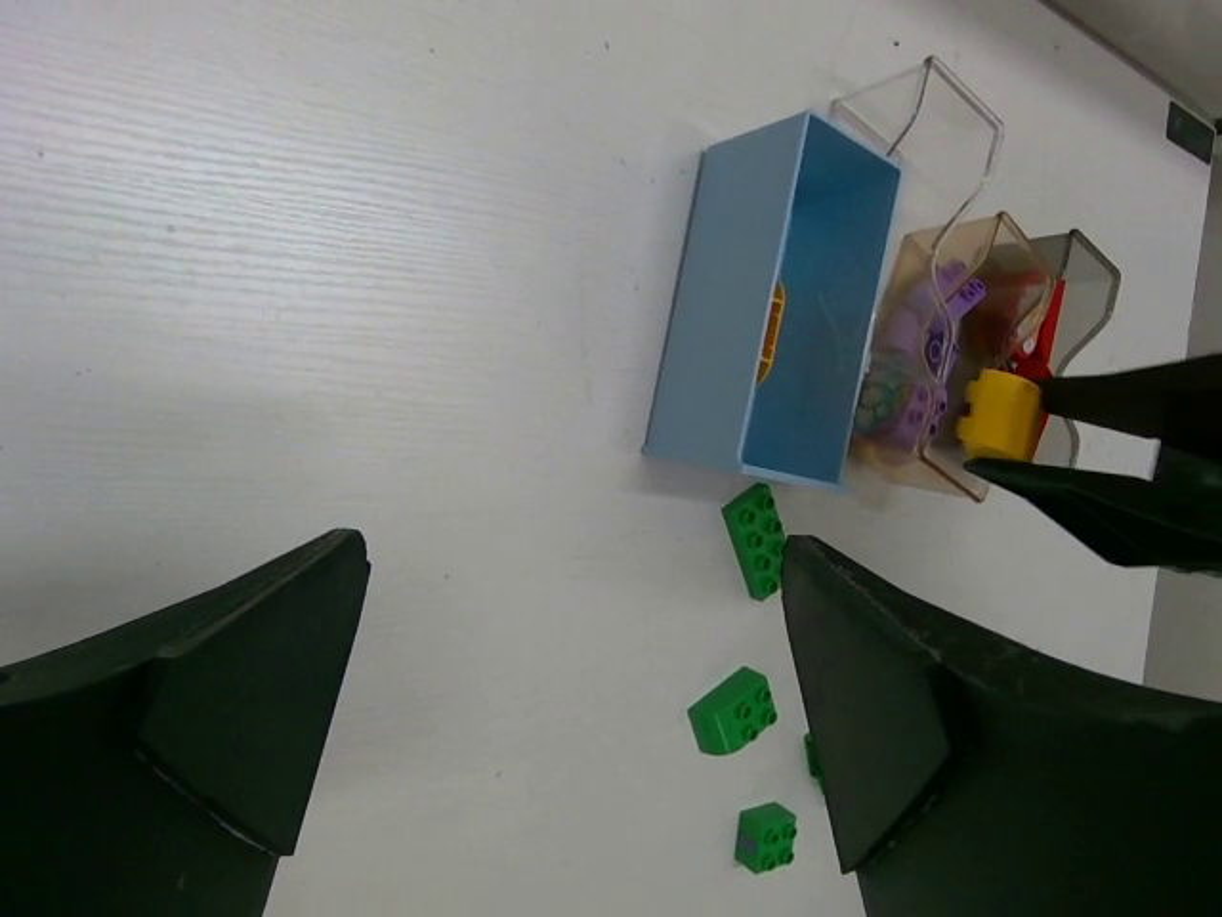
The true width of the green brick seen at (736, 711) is 0.051 m.
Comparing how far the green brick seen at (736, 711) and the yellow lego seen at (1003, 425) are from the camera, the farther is the green brick.
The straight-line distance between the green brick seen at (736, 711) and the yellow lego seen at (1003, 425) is 0.220 m.
